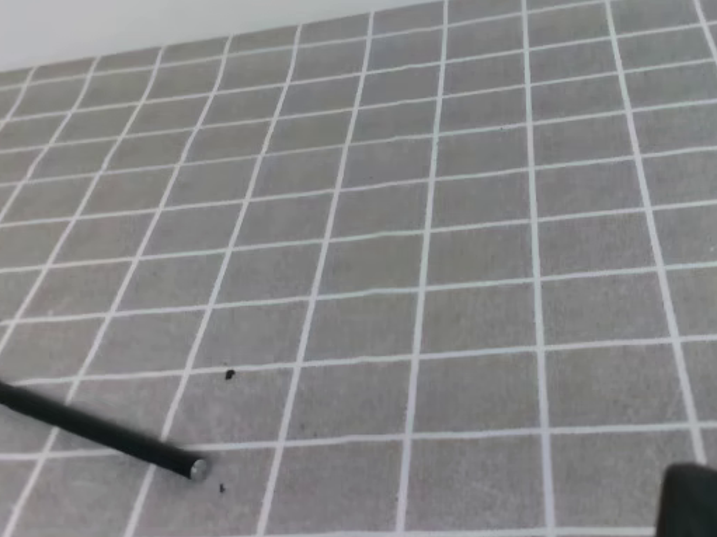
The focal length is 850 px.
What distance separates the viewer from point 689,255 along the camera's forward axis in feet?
1.185

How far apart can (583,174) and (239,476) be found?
21.9cm

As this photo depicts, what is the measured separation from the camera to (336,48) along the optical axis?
22.03 inches

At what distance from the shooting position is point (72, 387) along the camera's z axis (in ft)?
1.271

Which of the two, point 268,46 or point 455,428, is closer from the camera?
point 455,428

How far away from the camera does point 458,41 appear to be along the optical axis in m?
0.534

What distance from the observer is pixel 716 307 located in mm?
336

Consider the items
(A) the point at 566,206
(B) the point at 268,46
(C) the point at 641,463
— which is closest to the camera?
(C) the point at 641,463

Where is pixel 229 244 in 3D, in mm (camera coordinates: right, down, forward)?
(-67, -12, 442)

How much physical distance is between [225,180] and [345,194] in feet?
0.256

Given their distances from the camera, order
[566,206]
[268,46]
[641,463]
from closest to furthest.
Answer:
[641,463]
[566,206]
[268,46]

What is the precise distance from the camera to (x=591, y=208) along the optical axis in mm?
398

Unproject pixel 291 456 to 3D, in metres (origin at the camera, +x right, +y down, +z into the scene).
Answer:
(-0.026, 0.073, 0.330)

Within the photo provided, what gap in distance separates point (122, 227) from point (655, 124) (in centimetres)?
28.7

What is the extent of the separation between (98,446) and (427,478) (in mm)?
142

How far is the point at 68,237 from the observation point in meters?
0.478

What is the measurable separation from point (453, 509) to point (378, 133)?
0.249 metres

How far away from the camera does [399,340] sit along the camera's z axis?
36.3cm

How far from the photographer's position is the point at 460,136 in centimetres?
46.4

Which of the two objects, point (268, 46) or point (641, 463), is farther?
point (268, 46)

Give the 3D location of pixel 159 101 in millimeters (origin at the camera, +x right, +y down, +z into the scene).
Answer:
(-130, -109, 566)

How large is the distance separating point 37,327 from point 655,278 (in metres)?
0.292

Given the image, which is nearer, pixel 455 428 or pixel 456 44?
pixel 455 428
